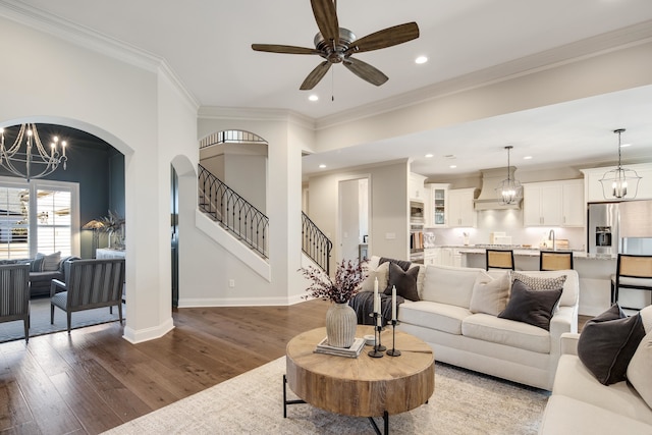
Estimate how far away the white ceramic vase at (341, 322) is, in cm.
232.4
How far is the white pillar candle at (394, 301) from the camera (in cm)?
223.2
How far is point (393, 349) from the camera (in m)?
2.295
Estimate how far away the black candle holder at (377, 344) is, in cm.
233.4
